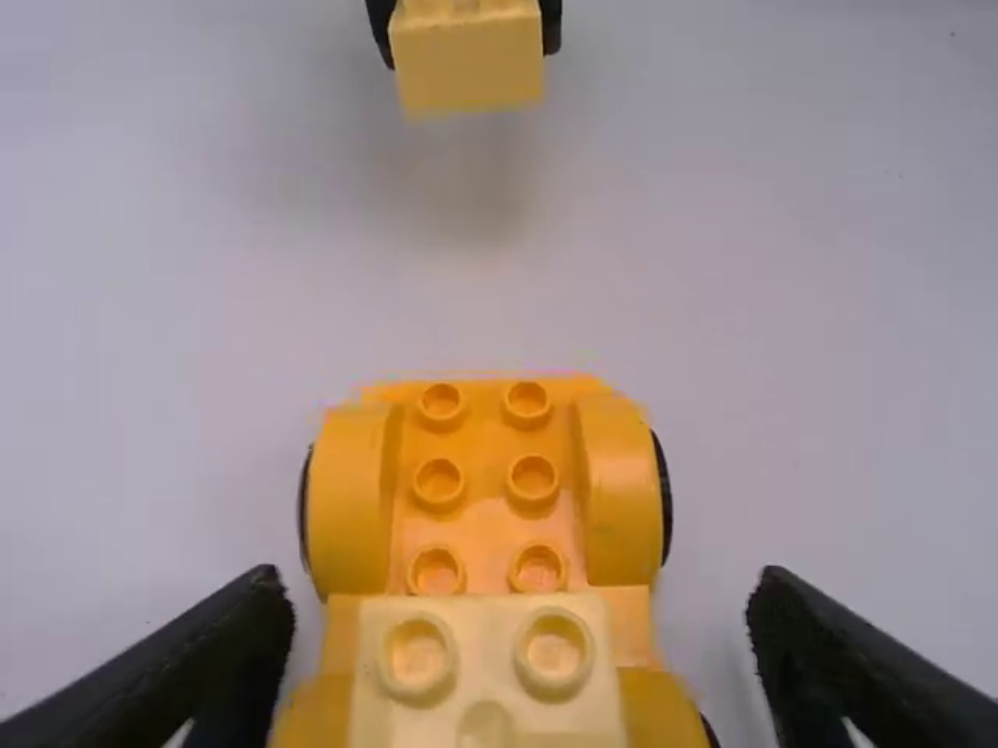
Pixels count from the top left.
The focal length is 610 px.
Q: Find the offset of the pale yellow block at (470, 55) from the fingertip point, expressed in the gripper frame.
A: Left 9 millimetres, then up 78 millimetres, then forward 75 millimetres
